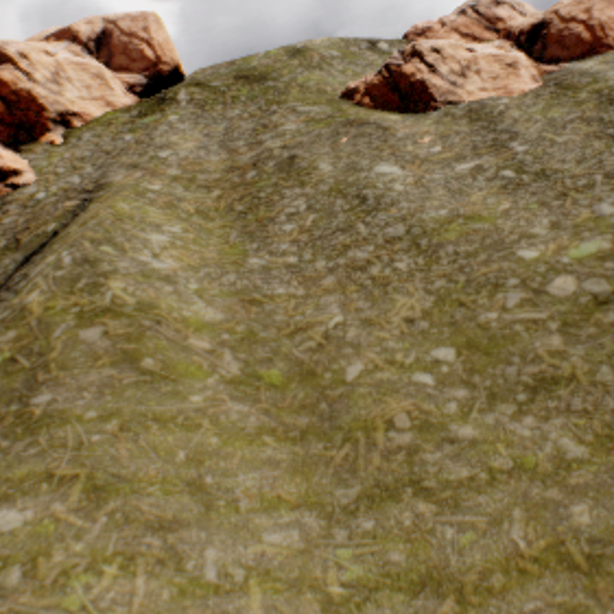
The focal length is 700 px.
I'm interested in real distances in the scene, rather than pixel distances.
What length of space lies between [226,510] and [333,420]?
5080 millimetres

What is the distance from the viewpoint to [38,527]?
70.6 feet

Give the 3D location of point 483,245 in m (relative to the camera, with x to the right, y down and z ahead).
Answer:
(8.35, -2.93, 32.27)

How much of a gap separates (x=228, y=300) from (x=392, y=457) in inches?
523

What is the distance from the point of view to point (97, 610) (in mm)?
18513

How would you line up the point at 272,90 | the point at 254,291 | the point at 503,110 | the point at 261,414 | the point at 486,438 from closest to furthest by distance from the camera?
the point at 486,438 → the point at 261,414 → the point at 254,291 → the point at 503,110 → the point at 272,90

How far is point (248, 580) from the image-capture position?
19.4 metres

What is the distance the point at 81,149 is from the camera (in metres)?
63.2

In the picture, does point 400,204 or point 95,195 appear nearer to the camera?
point 400,204

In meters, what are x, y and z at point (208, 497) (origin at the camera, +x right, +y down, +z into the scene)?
(-2.65, 5.16, 22.41)

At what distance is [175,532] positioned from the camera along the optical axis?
2101 cm

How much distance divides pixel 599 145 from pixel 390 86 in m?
24.0

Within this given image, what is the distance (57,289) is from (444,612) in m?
22.8

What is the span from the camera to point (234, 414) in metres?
26.4

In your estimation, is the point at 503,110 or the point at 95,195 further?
the point at 95,195

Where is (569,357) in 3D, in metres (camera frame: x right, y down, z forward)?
(9.14, 1.66, 24.24)

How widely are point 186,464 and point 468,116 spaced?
3443 cm

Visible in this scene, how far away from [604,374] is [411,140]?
2850 centimetres

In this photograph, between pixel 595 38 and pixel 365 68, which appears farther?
pixel 365 68

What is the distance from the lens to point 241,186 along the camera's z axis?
47.9 meters

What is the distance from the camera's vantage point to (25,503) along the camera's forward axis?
74.2 ft

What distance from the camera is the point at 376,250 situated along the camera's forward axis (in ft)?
115

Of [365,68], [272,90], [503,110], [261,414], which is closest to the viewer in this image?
[261,414]
